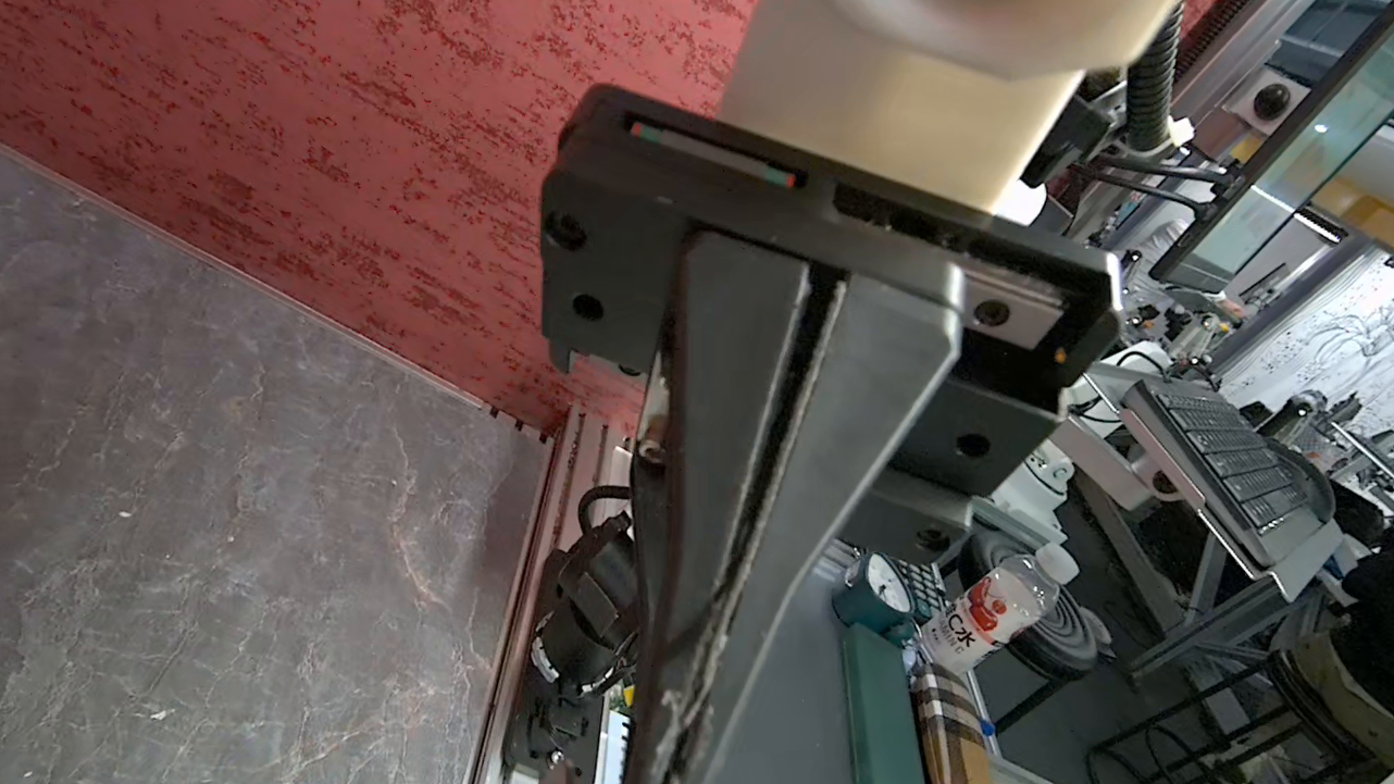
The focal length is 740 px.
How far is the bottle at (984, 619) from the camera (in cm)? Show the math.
True span: about 18.1 cm
Edge pixels: (931, 664), (1066, 552)
Span in pixels = sqrt((1066 - 931)^2 + (664 - 552)^2) = 175 px
Distance = focal length * true span / span in pixels = 740 * 18.1 / 175 = 76.5 cm
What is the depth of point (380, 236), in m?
0.739
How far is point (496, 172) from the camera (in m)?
0.693
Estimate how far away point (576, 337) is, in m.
0.157
